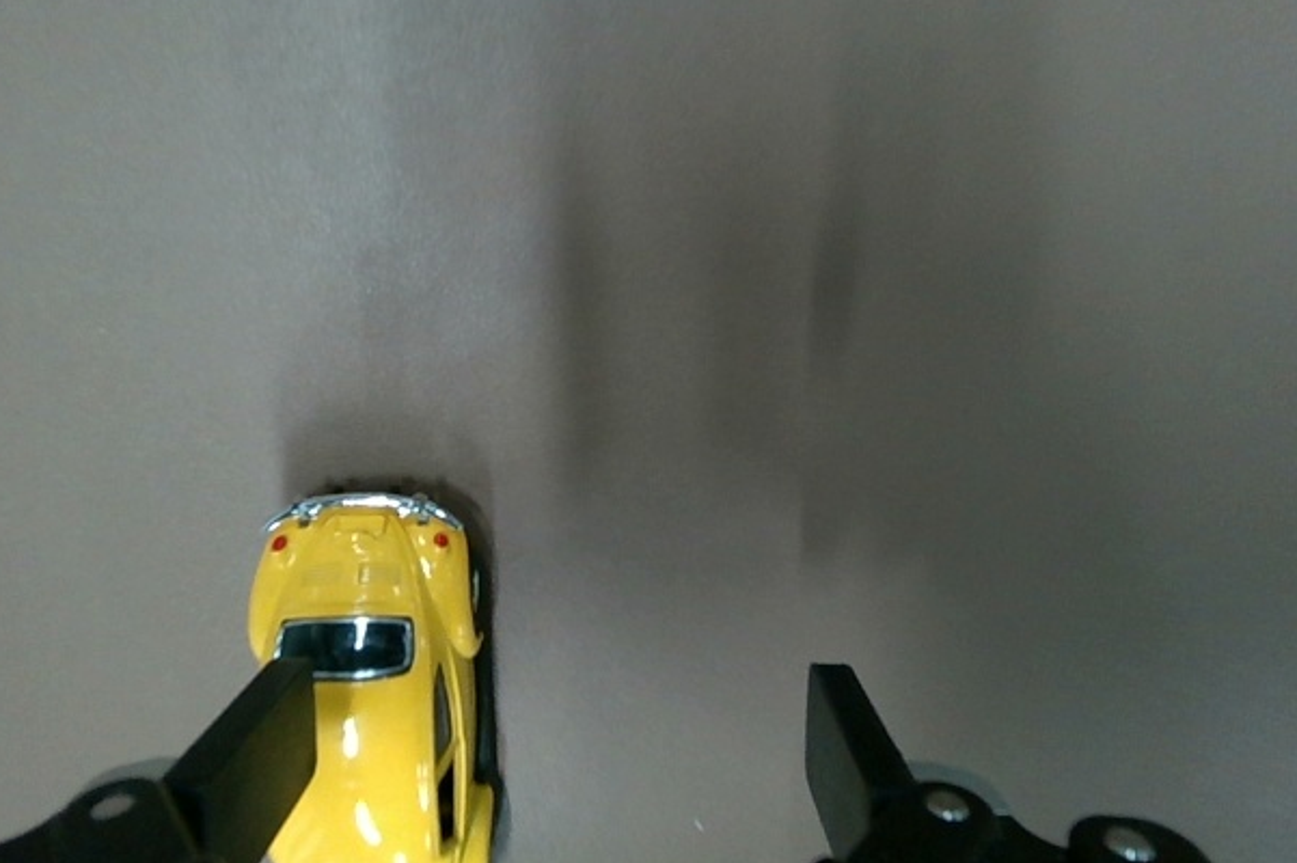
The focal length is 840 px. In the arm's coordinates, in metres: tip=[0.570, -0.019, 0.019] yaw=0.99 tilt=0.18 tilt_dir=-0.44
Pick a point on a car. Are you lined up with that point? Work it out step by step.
Car: pixel (378, 689)
Going straight down, the gripper lands at: (568, 604)
Error right in the image ≈ -0.034 m
Error up in the image ≈ 0.005 m, ignoring height (the point only appears below the landing spot because of the viewpoint)
Image right, in the arm's axes = (cos(yaw), sin(yaw)) = (cos(0.99), sin(0.99)) = (0.549, 0.836)
Image up, in the arm's axes = (-sin(yaw), cos(yaw)) = (-0.836, 0.549)
Move = error right · image right + error up · image up = -0.034 · (0.549, 0.836) + 0.005 · (-0.836, 0.549) = (-0.023, -0.026) m
Goal = tip + move = (0.570, -0.019) + (-0.023, -0.026) = (0.547, -0.045) m
Distance to move = √((-0.023)² + (-0.026)²) = 0.035 m
Lined up (within 0.02 m)? 0.035 ≥ 0.02, so no
